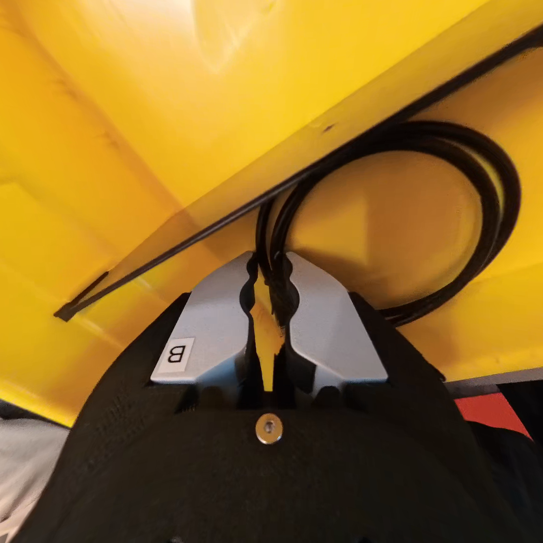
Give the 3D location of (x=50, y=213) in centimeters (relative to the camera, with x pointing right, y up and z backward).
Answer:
(-8.1, 2.1, -8.4)

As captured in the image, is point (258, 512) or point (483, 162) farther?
point (483, 162)

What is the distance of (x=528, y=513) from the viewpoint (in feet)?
0.591

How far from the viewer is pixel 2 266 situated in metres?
0.069

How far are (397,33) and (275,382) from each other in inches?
7.00

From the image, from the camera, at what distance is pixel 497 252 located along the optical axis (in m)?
0.124

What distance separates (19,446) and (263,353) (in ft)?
1.338

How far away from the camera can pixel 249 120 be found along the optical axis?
0.105 m

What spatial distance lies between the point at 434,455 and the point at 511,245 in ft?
0.450

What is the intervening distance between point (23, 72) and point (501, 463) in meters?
0.418

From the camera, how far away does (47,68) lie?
0.098 metres

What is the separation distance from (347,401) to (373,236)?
0.321 ft

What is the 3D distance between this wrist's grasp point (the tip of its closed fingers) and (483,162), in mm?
113

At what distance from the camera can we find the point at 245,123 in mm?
106

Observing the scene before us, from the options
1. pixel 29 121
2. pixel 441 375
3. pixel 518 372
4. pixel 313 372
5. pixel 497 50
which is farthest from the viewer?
pixel 518 372

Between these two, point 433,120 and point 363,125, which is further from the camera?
point 433,120

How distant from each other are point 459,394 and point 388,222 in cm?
194.9

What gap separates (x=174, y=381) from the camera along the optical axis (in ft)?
0.206

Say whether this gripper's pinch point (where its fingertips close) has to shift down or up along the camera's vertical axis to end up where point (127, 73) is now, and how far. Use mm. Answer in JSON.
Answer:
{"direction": "up", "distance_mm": 76}

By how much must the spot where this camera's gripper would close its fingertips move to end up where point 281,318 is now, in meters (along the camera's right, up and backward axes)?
(0.008, -0.044, -0.023)

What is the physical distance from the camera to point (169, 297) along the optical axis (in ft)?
0.381

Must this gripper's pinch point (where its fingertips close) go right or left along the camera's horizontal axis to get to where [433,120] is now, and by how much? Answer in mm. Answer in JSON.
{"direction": "right", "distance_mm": 70}

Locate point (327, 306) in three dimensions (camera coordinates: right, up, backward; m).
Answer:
(0.021, -0.013, -0.088)

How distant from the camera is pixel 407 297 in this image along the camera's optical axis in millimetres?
156

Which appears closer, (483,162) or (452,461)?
(452,461)

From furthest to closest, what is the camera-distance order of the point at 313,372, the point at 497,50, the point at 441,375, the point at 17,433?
the point at 17,433 → the point at 441,375 → the point at 313,372 → the point at 497,50

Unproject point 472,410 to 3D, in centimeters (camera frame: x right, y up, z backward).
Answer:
(126.0, -87.0, -142.9)
